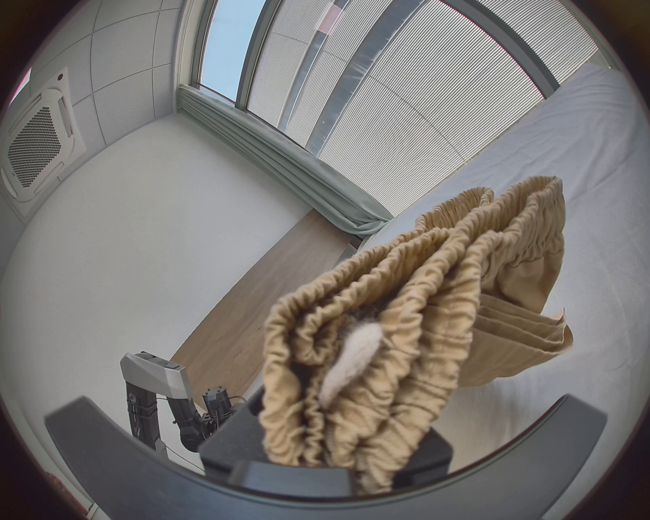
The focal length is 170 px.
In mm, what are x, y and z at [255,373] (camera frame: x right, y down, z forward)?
(-345, 568, 751)

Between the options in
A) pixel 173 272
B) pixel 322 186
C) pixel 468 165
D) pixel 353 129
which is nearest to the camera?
pixel 468 165

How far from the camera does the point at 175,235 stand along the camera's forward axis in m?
0.87

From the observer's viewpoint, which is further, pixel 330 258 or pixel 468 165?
pixel 330 258

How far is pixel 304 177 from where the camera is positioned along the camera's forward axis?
1.20 meters

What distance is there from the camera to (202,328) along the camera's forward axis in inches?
29.38

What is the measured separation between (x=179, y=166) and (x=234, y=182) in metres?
0.50

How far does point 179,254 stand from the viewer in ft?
2.77

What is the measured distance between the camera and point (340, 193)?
3.868 feet

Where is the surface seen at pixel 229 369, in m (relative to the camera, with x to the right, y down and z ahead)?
(-0.467, 0.537, 0.711)

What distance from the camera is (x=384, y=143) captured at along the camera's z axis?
3.005ft

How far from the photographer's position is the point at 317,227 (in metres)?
1.29

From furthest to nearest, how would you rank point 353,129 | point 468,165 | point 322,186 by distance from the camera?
point 322,186, point 353,129, point 468,165

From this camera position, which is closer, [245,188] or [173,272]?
[173,272]

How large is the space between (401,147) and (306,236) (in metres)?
0.85

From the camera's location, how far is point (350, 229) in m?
1.27

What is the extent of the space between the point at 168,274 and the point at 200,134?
1.41 m

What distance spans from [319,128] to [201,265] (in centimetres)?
116.3

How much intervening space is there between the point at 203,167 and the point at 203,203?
1.280 ft

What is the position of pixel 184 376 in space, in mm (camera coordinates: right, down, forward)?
(-291, 241, 259)

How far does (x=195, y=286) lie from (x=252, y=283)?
1.075 feet

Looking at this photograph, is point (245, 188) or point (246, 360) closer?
point (246, 360)

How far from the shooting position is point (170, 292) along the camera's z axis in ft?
2.44
